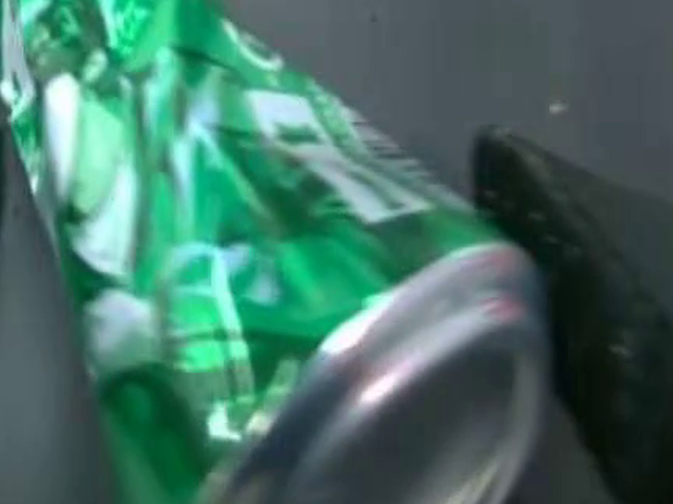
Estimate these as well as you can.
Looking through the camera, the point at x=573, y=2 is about 194mm away.
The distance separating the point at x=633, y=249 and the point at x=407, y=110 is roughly 66mm.
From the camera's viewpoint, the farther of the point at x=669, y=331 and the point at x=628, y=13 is the point at x=628, y=13.
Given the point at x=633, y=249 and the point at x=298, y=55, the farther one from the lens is the point at x=298, y=55.
